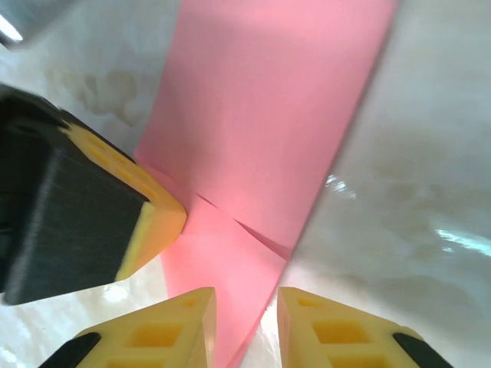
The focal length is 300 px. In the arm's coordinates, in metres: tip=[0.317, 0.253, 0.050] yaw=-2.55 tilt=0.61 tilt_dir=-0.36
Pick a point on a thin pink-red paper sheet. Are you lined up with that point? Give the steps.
Thin pink-red paper sheet: pixel (265, 77)
Spot straight below the gripper: (281, 272)
Offset right in the picture: about -0.005 m
Offset up in the picture: about 0.084 m
Picture right, in the arm's axes = (cos(yaw), sin(yaw)) = (cos(-2.55), sin(-2.55)) = (-0.830, -0.558)
Picture up, in the arm's axes = (-sin(yaw), cos(yaw)) = (0.558, -0.830)
Move = offset right * picture right + offset up * picture up = -0.005 * (-0.830, -0.558) + 0.084 * (0.558, -0.830) = (0.051, -0.067) m
New position = tip + move = (0.317, 0.253) + (0.051, -0.067) = (0.368, 0.186) m
Length of the move = sqrt(0.051^2 + (-0.067)^2) = 0.084 m
Lined up (within 0.02 m)? 0.084 >= 0.02, so no
